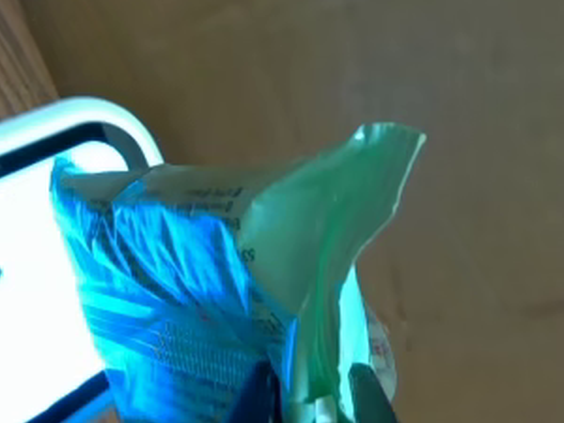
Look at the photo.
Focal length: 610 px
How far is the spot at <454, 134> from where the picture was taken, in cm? 21.2 cm.
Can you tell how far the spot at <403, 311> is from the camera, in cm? Somewhere near 25.2 cm.
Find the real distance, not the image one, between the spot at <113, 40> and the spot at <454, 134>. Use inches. Approximately 6.0 in.
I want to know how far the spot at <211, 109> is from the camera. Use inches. 10.1 in or so.
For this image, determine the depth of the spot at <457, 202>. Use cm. The camera is 22.2 cm from the spot at <457, 202>.
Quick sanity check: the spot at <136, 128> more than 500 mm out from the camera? Nope.
